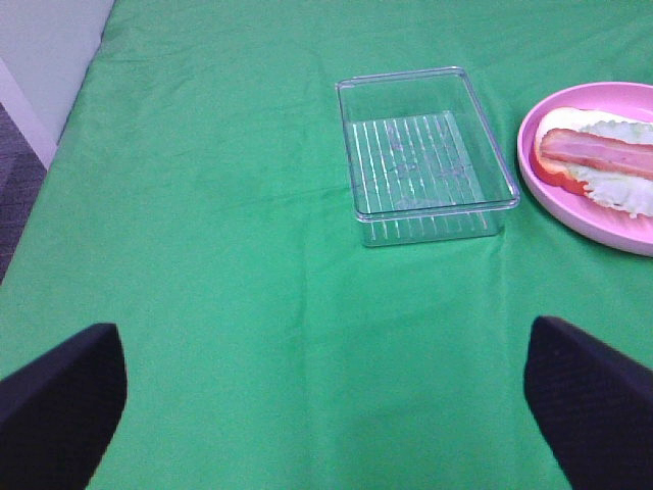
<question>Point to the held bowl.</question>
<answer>I can't find the held bowl in this picture.</answer>
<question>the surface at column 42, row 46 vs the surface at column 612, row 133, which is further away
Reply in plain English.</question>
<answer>The surface at column 42, row 46 is more distant.</answer>
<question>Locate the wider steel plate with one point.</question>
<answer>I can't tell, because I don't see any wider steel plate.</answer>
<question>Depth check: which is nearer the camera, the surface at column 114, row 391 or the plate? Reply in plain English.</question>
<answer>I'd say the surface at column 114, row 391.</answer>
